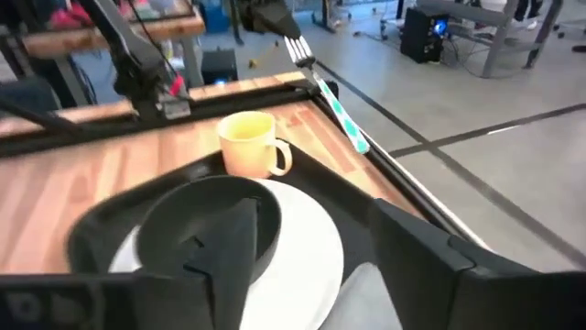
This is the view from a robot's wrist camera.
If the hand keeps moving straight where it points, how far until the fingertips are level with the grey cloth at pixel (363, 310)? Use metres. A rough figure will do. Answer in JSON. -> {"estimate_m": 0.13}
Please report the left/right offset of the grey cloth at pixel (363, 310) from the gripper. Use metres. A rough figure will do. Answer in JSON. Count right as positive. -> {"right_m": 0.06}
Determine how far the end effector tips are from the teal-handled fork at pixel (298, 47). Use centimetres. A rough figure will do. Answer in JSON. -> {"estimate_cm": 35}
